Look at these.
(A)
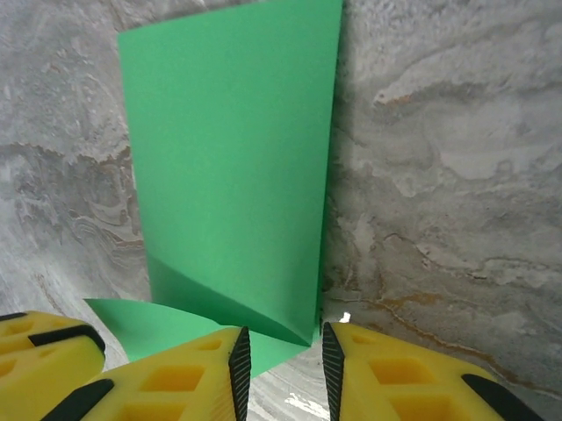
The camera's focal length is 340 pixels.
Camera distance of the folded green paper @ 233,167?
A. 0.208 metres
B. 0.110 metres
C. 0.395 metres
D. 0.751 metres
B.
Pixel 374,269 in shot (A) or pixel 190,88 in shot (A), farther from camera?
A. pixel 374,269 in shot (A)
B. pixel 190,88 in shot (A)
B.
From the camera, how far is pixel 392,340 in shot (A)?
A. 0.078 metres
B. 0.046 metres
A.
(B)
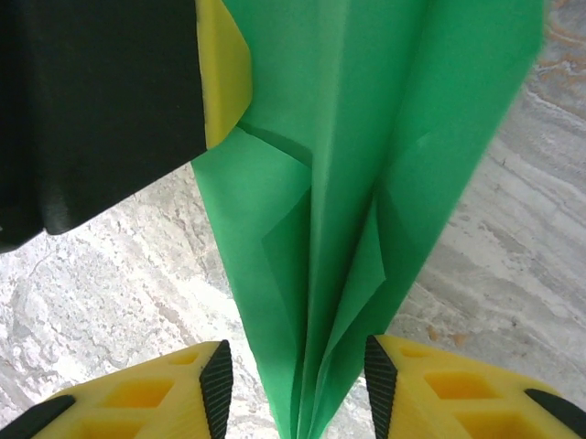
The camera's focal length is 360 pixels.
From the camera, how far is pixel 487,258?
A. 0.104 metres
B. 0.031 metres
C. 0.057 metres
A.
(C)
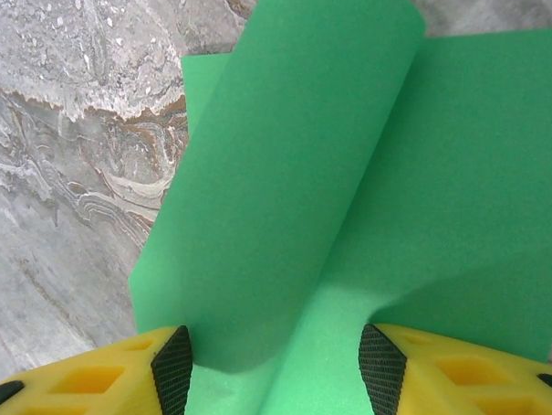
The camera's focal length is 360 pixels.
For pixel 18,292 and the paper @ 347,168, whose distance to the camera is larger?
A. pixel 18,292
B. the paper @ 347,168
A.
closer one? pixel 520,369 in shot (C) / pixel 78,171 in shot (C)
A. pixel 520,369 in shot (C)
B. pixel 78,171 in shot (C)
A.
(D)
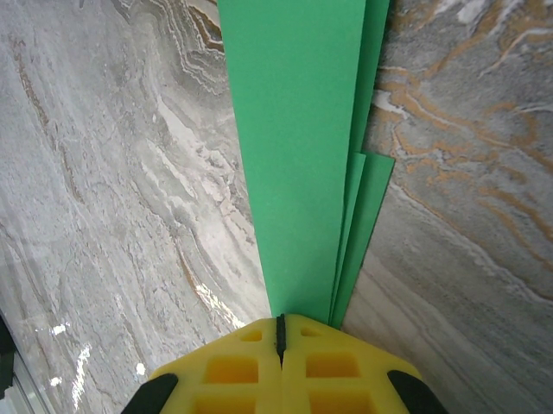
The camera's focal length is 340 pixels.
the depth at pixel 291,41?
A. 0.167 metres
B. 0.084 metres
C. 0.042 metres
B.
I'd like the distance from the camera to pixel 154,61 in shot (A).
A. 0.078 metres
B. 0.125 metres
B.
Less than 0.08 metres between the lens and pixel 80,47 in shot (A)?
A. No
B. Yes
A.
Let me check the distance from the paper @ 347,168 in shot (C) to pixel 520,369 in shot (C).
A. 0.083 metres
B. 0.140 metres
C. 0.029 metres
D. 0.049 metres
D.
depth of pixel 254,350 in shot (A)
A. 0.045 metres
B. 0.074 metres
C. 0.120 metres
C.
